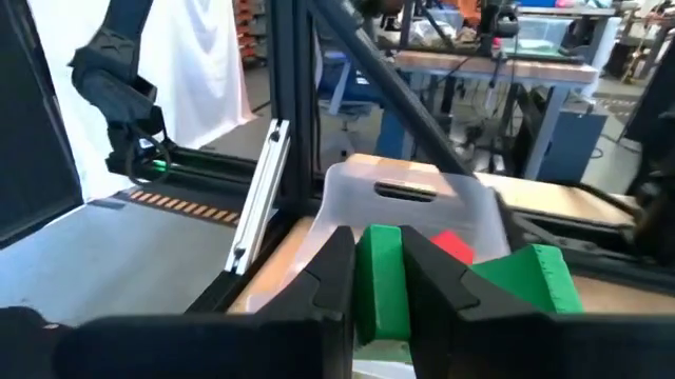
**Question:** Checking: how far is point (210, 178) from my camera right now?
**Answer:** 42 cm

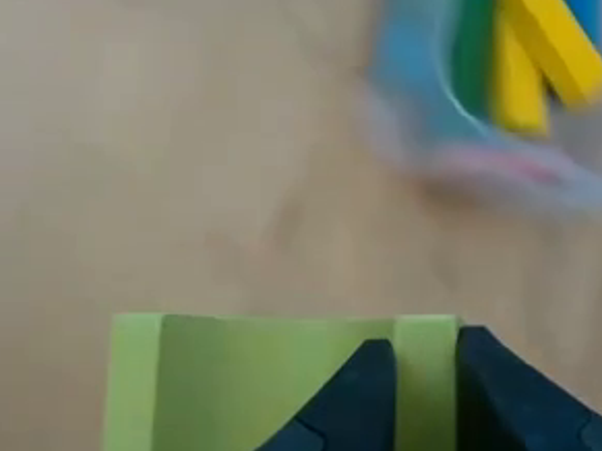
**Question:** Checking: how far is point (452, 449) from my camera right now?
**Answer:** 9 cm

